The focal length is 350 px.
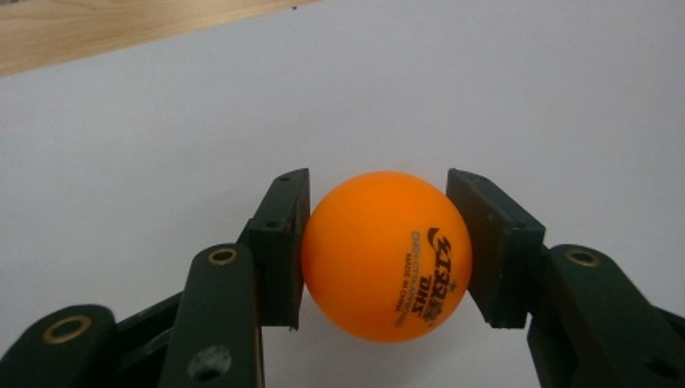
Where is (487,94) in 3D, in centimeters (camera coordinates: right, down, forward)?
(7.9, -5.4, 19.1)

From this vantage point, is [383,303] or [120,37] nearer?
[383,303]

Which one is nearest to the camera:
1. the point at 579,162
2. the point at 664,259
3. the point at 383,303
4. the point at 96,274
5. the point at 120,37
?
the point at 383,303

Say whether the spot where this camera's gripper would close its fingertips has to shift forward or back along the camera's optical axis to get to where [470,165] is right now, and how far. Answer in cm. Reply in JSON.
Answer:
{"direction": "forward", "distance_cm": 5.3}

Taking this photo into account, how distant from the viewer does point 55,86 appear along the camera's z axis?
0.558ft

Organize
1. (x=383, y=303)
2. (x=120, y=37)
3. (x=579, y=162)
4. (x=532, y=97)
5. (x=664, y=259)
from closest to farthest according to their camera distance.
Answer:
(x=383, y=303)
(x=664, y=259)
(x=579, y=162)
(x=532, y=97)
(x=120, y=37)

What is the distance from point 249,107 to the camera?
6.77 inches

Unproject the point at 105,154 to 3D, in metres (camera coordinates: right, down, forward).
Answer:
(-0.103, -0.017, 0.152)

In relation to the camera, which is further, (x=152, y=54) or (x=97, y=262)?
(x=152, y=54)

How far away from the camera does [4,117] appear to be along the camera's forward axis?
0.159m

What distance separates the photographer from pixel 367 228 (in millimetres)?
79

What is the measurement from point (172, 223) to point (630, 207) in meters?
0.201

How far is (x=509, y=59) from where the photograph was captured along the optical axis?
0.684 feet

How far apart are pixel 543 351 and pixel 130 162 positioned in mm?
162

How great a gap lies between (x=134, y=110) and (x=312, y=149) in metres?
0.087

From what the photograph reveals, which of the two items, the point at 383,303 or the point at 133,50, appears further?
the point at 133,50

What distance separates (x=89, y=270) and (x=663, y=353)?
15.8 centimetres

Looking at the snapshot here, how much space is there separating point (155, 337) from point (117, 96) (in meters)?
0.147

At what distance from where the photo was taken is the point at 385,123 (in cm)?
17.4

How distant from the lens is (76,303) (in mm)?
120

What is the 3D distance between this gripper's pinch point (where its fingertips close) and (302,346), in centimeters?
5.5

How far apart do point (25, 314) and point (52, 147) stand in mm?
72

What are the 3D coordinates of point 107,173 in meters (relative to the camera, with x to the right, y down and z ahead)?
(-0.099, -0.009, 0.147)

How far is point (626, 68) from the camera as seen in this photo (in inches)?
8.39

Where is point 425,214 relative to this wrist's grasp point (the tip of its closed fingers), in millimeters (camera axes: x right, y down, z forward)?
(10, 3, -29)

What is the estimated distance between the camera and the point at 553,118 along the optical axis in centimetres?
18.5

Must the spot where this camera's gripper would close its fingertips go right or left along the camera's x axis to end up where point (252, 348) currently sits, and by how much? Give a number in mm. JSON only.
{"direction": "left", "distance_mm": 23}
